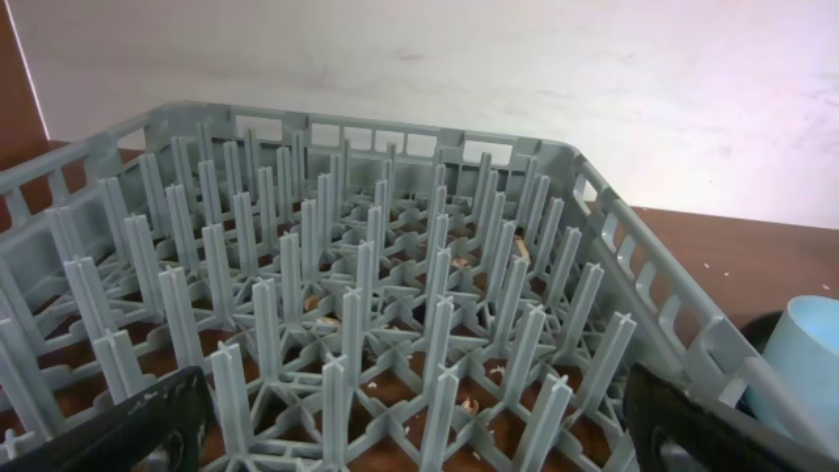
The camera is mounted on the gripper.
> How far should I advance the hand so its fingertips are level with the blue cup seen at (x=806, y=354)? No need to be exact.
13 centimeters
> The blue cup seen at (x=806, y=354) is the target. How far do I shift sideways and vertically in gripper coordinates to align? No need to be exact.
right: 24 centimeters, then down: 11 centimeters
